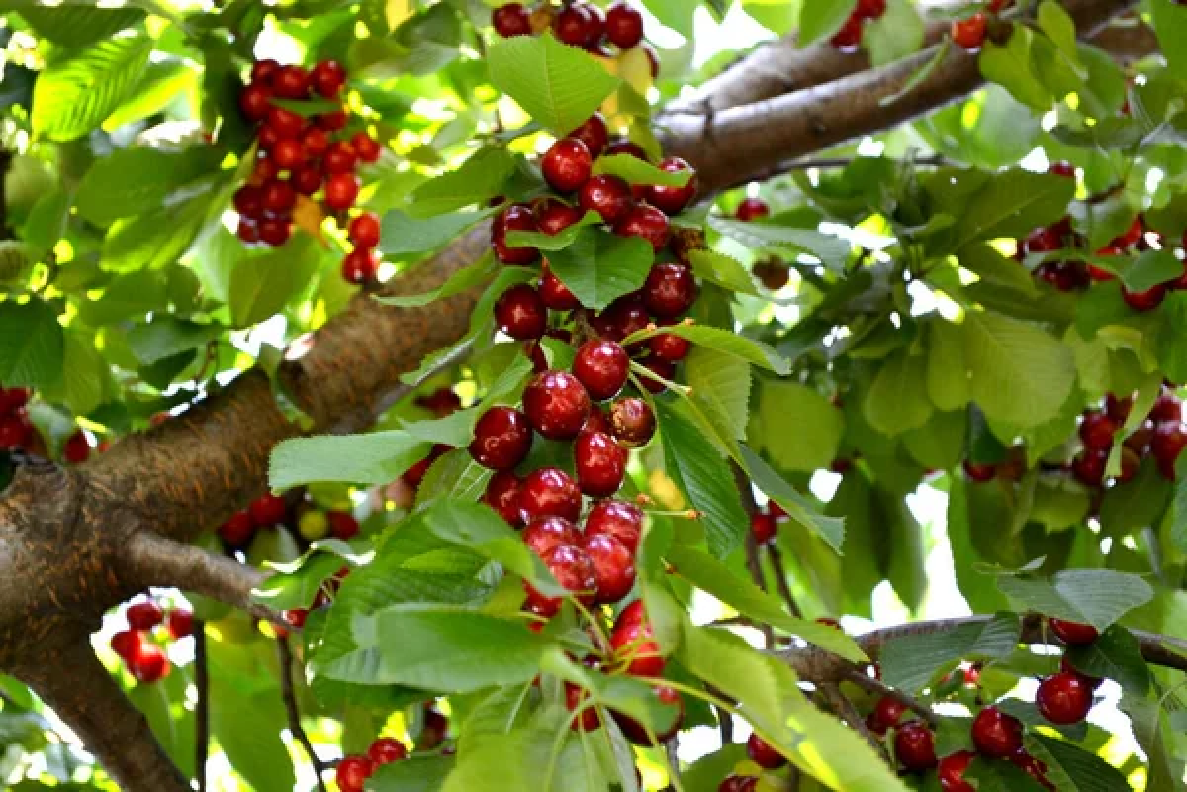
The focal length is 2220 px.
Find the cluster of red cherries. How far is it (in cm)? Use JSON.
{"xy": [305, 161], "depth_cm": 127.0}
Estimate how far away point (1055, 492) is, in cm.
127.0
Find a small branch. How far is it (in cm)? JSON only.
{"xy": [194, 573], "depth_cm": 99.6}
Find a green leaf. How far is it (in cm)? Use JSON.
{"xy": [438, 650], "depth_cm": 66.0}
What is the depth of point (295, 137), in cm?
124.8
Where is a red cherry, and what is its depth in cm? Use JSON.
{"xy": [610, 567], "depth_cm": 71.2}
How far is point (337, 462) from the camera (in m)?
0.752
